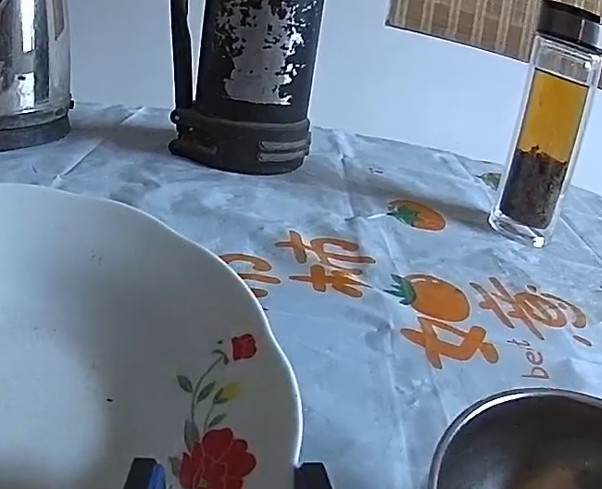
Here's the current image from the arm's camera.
Query: how far the worn black thermos at (254, 7) from the spot at (273, 361)
A. 28.0 cm B. 19.8 cm C. 55.9 cm D. 39.5 cm
Result: D
Query: Tell me how far it is between the spot at (346, 84) and the spot at (201, 206).
A. 282.6 cm B. 75.6 cm C. 146.2 cm D. 546.6 cm
Result: C
Query: So how far away from us is the spot at (280, 324) in this picture?
A. 29.8 cm B. 120.4 cm C. 59.9 cm
Result: A
